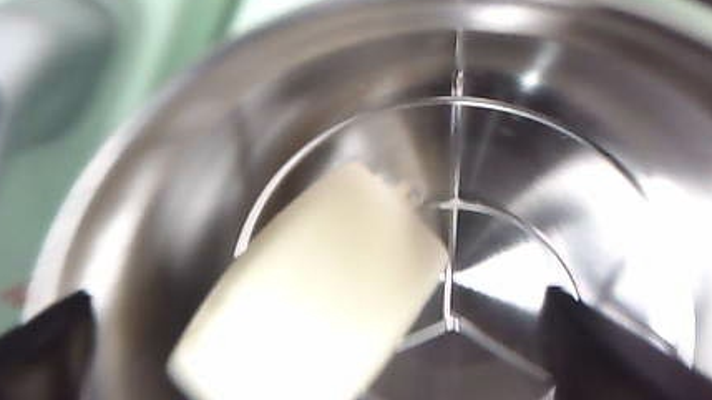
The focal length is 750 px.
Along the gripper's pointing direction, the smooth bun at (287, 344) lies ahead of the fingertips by 1.8 cm.
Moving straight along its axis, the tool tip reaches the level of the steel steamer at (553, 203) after 4.3 cm.
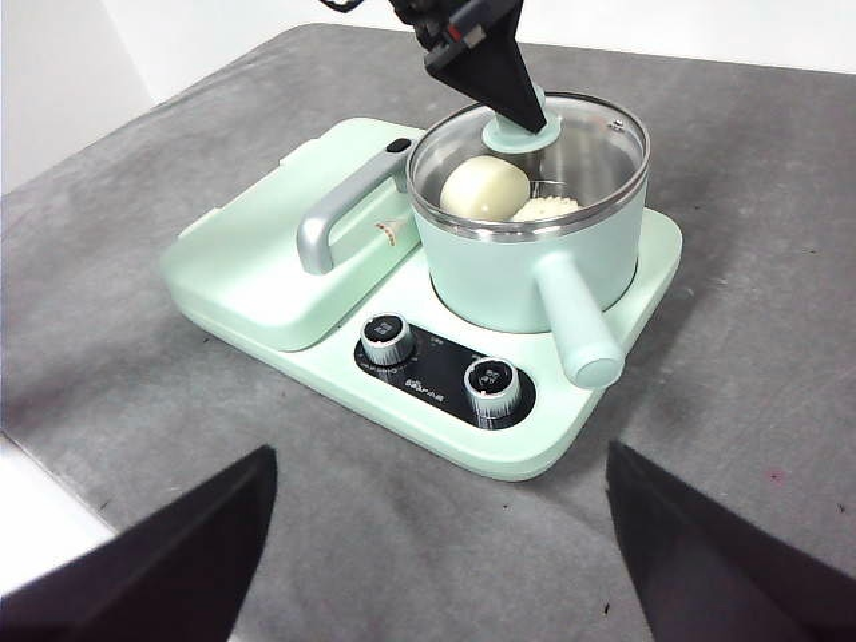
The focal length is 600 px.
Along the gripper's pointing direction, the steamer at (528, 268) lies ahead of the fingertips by 24.3 cm.
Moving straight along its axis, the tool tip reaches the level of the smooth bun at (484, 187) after 31.4 cm.
